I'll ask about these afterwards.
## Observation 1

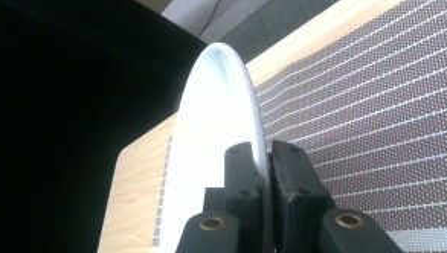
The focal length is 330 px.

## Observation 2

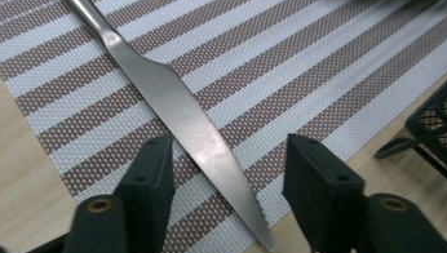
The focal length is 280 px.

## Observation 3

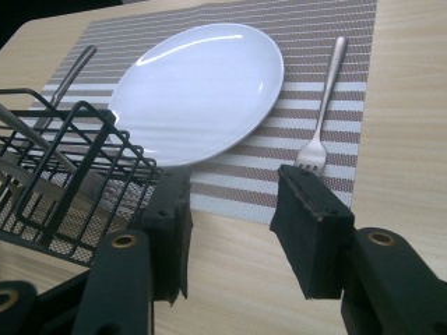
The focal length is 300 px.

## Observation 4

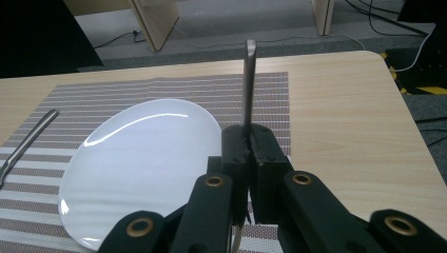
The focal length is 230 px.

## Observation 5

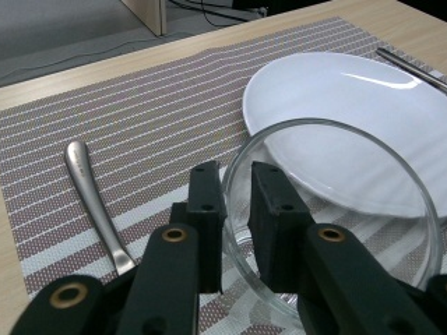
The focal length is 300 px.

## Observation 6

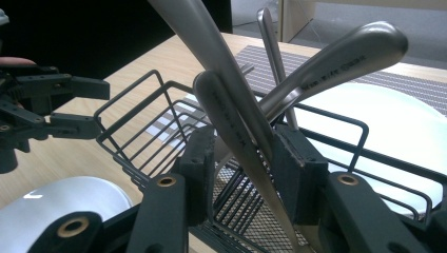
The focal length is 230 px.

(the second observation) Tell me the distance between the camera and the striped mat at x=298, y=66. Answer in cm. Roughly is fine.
The depth is 16 centimetres.
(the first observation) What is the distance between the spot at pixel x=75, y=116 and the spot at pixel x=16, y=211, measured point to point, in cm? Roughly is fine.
~42 centimetres
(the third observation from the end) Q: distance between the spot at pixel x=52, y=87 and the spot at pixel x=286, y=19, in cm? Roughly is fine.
roughly 167 centimetres
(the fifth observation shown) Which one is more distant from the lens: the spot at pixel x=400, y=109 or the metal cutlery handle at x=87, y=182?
The spot at pixel x=400, y=109, it's more distant.
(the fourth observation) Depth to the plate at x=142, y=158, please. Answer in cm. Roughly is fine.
Somewhere near 29 centimetres.
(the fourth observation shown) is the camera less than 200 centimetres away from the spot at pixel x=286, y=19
Yes
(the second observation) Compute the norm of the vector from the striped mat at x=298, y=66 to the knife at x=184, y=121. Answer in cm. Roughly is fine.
Somewhere around 7 centimetres.
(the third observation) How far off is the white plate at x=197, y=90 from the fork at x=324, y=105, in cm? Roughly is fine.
Looks like 14 centimetres.
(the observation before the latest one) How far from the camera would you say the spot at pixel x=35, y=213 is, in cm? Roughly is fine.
Looks like 20 centimetres.
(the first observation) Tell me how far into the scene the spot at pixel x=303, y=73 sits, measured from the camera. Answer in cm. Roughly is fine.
28 centimetres, roughly.
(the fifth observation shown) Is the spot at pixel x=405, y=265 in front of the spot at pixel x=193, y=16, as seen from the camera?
Yes
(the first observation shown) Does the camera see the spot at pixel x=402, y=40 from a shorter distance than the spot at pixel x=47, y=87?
Yes
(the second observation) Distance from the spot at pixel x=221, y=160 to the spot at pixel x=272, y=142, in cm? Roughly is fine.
Roughly 3 centimetres in a straight line.
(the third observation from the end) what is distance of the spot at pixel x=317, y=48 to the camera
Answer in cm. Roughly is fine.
Depth: 143 centimetres.
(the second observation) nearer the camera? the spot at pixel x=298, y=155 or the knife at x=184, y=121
The spot at pixel x=298, y=155 is closer.
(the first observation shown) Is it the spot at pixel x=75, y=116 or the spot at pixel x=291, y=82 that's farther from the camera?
My answer is the spot at pixel x=75, y=116.
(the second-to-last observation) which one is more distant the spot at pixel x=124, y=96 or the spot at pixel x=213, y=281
The spot at pixel x=124, y=96 is further.
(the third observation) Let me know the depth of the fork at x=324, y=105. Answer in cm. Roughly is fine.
Around 28 centimetres.
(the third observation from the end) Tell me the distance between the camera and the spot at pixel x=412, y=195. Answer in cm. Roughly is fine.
Estimated at 21 centimetres.
